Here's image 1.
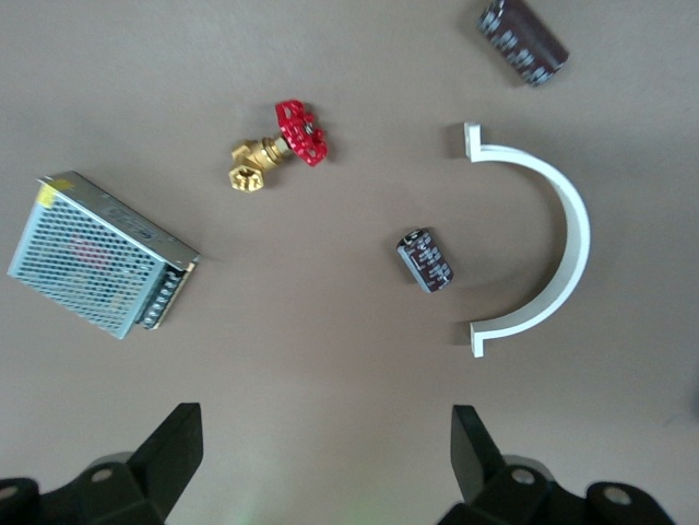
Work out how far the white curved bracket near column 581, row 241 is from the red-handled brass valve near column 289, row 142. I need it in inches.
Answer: Close to 9.3 inches.
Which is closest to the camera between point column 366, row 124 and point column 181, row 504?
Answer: That's point column 366, row 124.
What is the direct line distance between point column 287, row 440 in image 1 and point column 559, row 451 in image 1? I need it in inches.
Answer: Close to 11.5 inches.
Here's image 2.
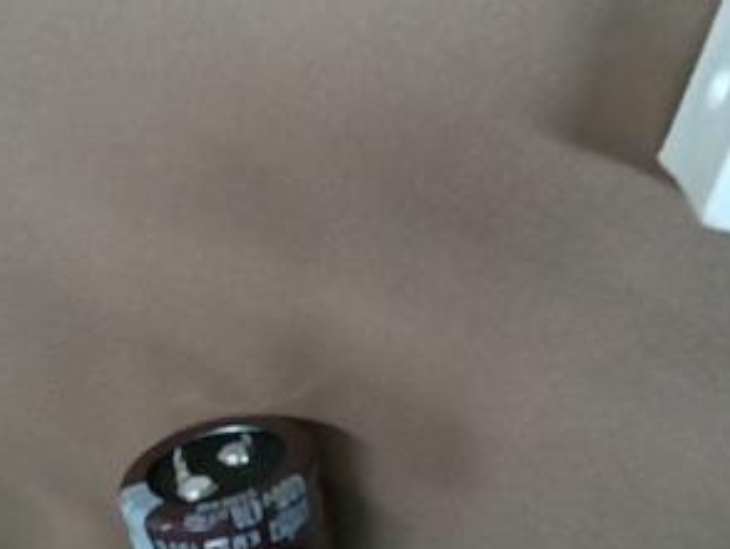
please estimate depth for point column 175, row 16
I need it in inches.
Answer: 5.4 inches, roughly.
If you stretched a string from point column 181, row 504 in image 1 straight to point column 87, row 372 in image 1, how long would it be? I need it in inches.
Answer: I get 8.2 inches.
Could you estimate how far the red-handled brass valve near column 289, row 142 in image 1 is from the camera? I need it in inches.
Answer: 11.6 inches from the camera.
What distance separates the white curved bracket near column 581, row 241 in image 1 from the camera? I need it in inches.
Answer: 13.0 inches.
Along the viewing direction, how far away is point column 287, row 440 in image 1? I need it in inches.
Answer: Point column 287, row 440 in image 1 sits about 18.3 inches away.
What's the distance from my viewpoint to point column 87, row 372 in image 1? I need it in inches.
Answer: It's roughly 17.6 inches from the lens.
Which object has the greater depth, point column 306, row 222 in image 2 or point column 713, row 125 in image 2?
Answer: point column 306, row 222 in image 2
